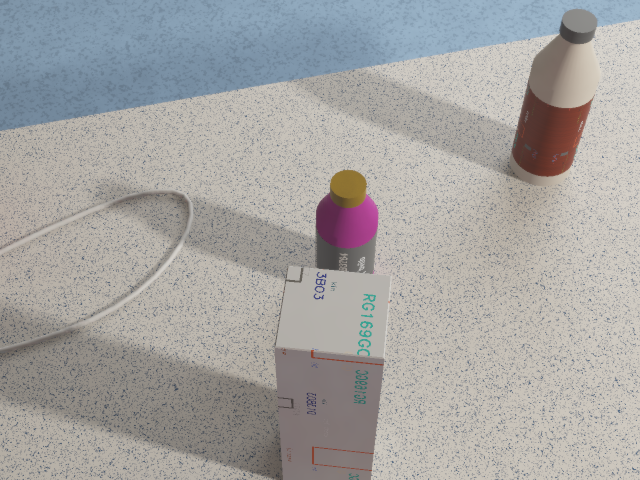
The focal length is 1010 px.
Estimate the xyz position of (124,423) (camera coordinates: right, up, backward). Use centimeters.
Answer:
(-16.4, -15.4, -84.6)

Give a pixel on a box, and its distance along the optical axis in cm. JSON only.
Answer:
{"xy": [330, 371], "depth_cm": 65.6}

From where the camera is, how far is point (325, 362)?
25.49 inches

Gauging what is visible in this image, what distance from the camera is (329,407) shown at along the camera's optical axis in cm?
69.9

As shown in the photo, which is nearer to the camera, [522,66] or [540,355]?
[540,355]

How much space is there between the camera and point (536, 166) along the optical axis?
3.198 ft

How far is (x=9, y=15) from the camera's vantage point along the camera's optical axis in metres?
2.168

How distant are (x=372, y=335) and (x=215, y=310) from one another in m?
0.296

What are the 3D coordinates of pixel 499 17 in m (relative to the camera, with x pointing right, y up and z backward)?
(0.385, 0.477, -2.170)

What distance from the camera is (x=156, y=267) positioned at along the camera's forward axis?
93.8 centimetres

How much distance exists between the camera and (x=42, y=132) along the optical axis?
1.035 metres

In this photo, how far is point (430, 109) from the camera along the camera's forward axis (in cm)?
105.5

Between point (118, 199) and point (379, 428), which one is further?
point (118, 199)

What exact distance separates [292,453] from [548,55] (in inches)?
16.17

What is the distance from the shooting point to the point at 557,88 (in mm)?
890

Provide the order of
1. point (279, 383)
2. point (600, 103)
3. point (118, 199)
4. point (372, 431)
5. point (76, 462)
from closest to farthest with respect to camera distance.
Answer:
point (279, 383)
point (372, 431)
point (76, 462)
point (118, 199)
point (600, 103)

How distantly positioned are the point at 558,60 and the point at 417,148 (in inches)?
7.52

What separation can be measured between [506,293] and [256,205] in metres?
0.253
